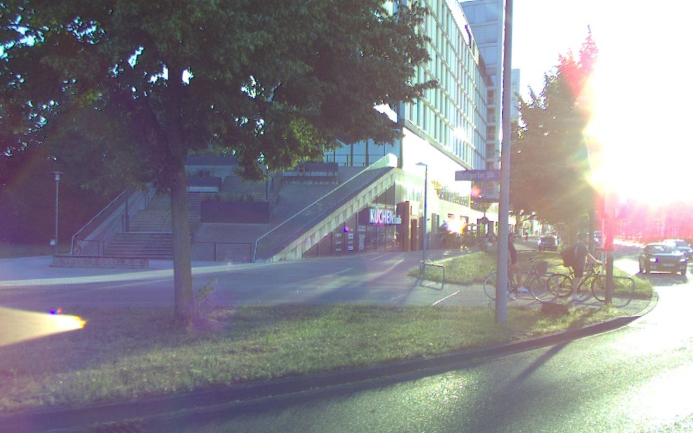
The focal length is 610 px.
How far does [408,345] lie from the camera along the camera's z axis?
333 inches

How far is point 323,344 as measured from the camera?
8332 millimetres

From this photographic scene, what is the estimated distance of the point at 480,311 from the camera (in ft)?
43.2

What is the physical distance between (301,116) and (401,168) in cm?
3674

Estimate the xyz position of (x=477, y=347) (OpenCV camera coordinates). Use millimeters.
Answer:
(1771, 1746, 8729)

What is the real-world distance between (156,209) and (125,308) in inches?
962

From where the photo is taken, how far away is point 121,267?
23289mm

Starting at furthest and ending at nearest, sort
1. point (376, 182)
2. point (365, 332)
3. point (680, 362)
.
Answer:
point (376, 182)
point (365, 332)
point (680, 362)

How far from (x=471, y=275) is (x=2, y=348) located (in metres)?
16.8

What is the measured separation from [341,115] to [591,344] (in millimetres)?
5528

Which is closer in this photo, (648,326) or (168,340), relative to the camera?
(168,340)

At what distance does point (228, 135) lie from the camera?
427 inches

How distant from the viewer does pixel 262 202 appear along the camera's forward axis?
115 ft

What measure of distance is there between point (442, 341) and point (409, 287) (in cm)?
930

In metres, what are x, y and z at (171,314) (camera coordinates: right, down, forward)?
(-3.13, 1.67, 10.60)

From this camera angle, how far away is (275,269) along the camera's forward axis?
77.9 feet

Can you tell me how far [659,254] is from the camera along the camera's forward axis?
32219 mm

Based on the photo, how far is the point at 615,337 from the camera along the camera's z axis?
10567 mm

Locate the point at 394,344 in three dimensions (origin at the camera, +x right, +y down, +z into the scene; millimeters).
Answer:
(627, 1680, 8468)

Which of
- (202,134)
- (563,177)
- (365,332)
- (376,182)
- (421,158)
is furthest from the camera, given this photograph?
(376,182)

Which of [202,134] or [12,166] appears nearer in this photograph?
[202,134]

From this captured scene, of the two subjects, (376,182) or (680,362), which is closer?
(680,362)

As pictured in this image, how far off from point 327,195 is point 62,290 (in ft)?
85.6
